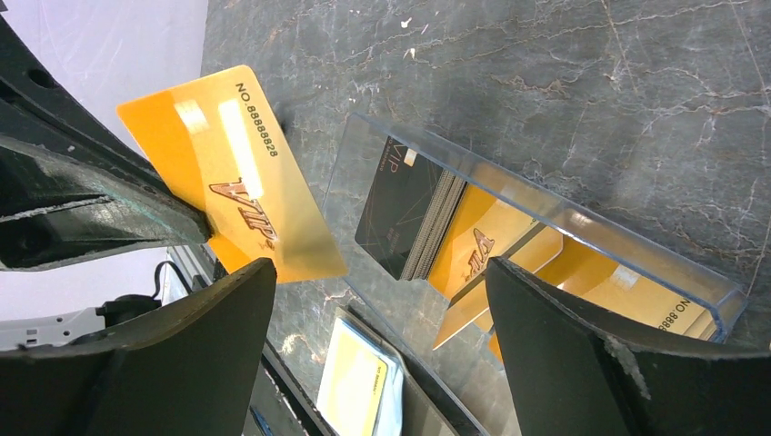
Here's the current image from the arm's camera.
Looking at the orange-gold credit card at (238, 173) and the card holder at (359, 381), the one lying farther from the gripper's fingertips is the card holder.
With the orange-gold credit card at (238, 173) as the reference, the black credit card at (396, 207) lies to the right in the picture.
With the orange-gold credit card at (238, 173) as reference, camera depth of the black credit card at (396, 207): farther.
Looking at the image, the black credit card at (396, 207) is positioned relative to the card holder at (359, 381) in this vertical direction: up.
